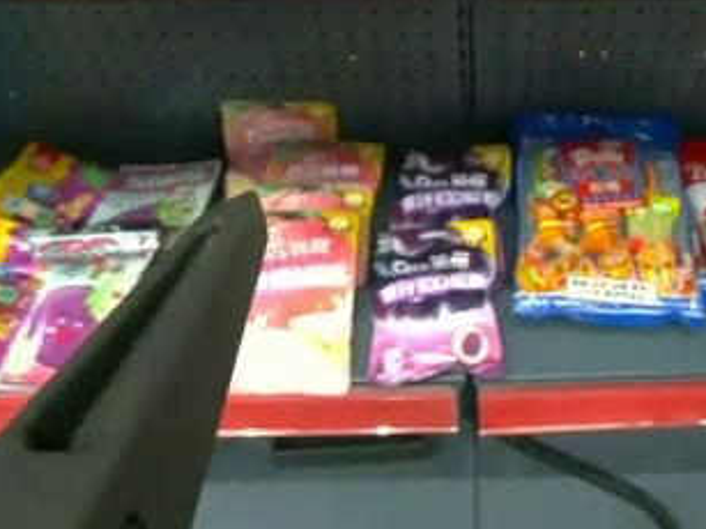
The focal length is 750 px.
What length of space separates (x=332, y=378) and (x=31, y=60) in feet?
1.40

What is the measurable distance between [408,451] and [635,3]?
625 millimetres

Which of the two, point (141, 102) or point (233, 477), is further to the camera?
point (233, 477)

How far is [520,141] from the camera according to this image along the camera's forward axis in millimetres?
720

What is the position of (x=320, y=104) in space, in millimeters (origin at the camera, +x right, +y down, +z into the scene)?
(-29, -160, 777)

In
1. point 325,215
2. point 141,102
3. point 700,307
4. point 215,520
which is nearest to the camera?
point 700,307

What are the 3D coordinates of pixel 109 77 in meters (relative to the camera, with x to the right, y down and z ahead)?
(-0.228, -0.180, 0.783)

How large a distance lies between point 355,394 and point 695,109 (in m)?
0.45

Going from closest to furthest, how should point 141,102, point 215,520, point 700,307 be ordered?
point 700,307
point 141,102
point 215,520

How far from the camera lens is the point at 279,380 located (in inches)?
25.22

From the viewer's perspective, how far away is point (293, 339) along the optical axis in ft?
2.13

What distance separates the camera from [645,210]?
651 millimetres

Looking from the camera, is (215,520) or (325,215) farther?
(215,520)

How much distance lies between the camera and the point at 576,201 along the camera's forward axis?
665 millimetres

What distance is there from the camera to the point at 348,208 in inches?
27.61

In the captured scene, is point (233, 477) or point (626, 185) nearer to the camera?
point (626, 185)

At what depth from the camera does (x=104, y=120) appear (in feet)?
2.71

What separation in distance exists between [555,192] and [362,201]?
0.18 metres

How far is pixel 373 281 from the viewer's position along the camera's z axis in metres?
0.68

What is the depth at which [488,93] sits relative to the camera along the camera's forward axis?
738 millimetres

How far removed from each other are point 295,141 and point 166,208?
0.14m

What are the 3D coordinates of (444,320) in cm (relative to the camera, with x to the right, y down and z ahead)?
(7.8, 4.8, 63.2)

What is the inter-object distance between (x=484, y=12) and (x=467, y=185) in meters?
0.16
